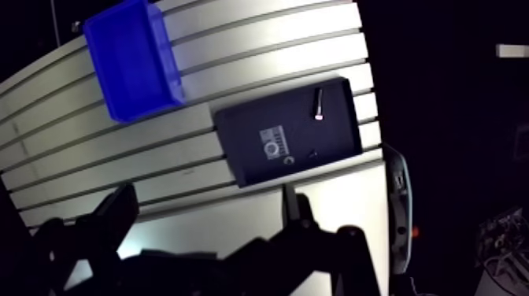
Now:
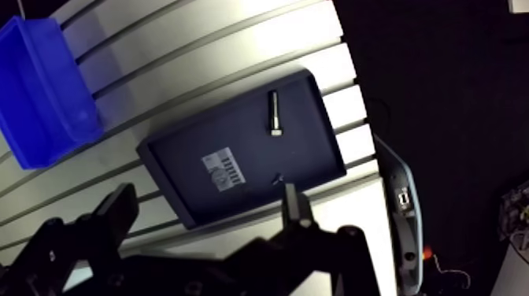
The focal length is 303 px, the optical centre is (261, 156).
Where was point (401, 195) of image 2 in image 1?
[397, 177]
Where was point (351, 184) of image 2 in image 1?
[361, 166]
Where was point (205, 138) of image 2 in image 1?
[265, 116]
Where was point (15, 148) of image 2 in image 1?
[109, 102]
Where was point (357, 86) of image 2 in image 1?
[373, 94]
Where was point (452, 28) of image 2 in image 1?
[442, 67]
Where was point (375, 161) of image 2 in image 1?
[380, 149]
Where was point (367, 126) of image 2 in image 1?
[377, 122]
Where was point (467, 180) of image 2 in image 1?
[447, 207]
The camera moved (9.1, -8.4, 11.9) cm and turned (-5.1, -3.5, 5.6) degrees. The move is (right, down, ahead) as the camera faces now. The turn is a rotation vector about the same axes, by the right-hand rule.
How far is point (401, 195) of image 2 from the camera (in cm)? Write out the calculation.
Same point in image 1: (397, 177)
Lens distortion: too large to triangulate
Depth ≈ 36.9 cm
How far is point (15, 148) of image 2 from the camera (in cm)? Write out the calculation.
Same point in image 1: (109, 102)
Lens distortion: too large to triangulate
Depth ≈ 27.1 cm
